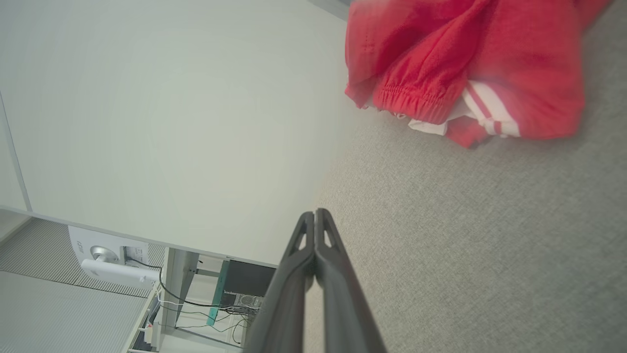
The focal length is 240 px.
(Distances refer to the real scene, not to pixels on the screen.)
How far would I have to move to get from the spot at (x=557, y=332) to the spot at (x=486, y=196) in a straight line? around 3.1 inches
Guess how far the spot at (x=408, y=259) is from the lens. around 7.9 inches
With the spot at (x=282, y=27) as zero, what's the depth of the spot at (x=154, y=236)? around 12.4 inches
Compared with the spot at (x=486, y=196), is the spot at (x=557, y=332) farther from the camera? no
Is the spot at (x=196, y=32) more than 10 inches from where the picture was taken? yes
I want to know how far the spot at (x=580, y=132) is from the camera. around 4.6 inches
